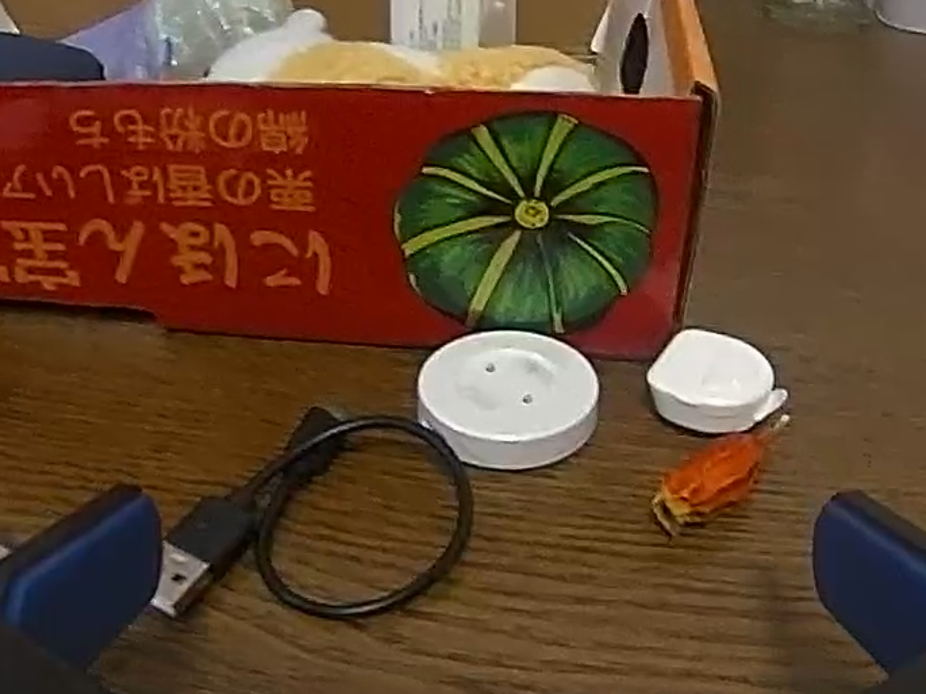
- the white disc how wide
- 40 mm
